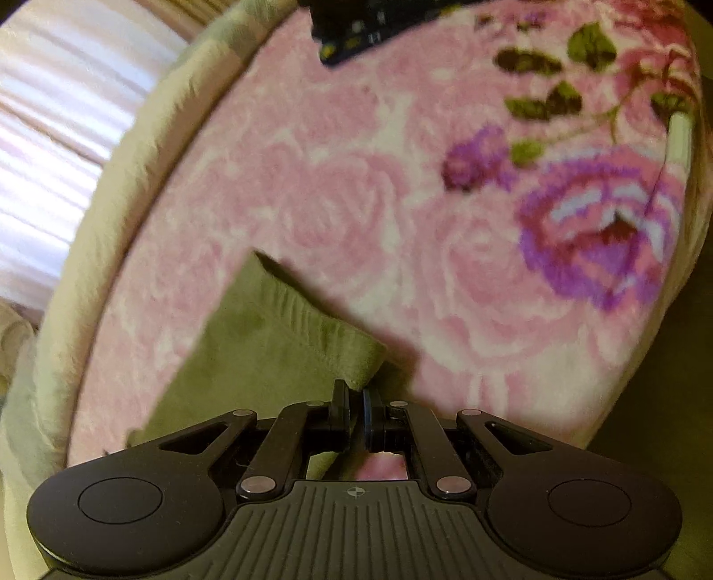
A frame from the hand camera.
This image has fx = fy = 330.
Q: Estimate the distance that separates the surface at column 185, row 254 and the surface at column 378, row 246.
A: ~0.303 metres.
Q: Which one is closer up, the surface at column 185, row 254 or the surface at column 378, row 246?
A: The surface at column 378, row 246.
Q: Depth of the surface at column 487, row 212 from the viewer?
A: ~0.175 metres.
